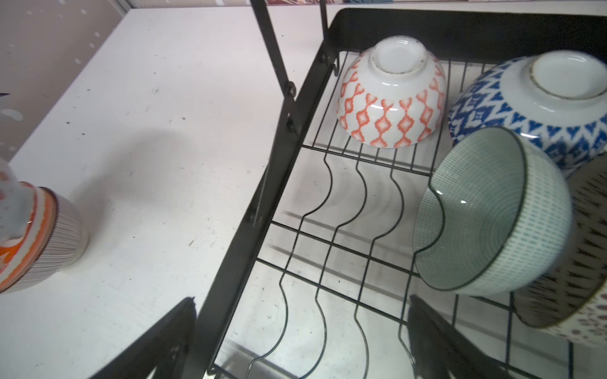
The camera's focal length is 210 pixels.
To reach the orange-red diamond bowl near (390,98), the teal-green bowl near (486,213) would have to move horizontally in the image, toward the left.
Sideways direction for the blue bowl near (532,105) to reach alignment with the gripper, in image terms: left.
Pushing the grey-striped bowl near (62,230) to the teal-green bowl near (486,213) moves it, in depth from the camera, closer
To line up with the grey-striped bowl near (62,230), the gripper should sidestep left.
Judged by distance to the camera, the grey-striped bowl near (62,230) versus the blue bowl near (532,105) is farther.
